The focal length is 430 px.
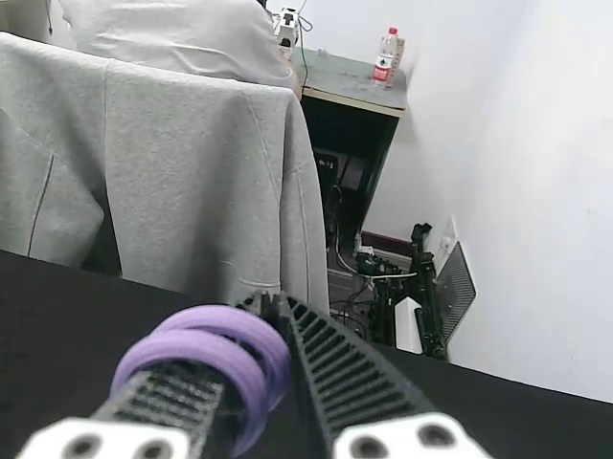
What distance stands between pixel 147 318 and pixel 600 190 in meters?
0.819

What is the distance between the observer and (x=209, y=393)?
9.0 centimetres

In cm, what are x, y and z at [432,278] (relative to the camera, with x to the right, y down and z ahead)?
(46.2, 18.8, 152.0)

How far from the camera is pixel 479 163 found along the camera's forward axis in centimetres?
144.5

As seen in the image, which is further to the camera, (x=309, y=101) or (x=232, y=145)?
(x=309, y=101)

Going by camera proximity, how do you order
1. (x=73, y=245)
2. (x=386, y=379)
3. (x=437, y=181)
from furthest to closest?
(x=437, y=181) > (x=73, y=245) > (x=386, y=379)

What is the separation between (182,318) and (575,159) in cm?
102.5

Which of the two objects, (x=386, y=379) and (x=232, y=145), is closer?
(x=386, y=379)

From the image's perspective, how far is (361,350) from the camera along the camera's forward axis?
0.101m

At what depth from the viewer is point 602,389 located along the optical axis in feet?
2.197

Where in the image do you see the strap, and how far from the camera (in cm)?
(207, 360), 9.3 cm

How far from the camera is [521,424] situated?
0.501 metres

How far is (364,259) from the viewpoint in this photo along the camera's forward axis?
1704 millimetres

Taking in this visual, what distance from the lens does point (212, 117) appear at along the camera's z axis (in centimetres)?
59.2

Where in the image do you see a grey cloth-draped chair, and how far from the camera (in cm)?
(163, 172), 62.4 cm

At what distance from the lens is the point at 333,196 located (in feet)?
5.928

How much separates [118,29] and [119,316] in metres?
0.442

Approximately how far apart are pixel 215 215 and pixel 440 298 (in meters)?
0.997

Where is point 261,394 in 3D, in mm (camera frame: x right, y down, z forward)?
(-9, 38, 97)
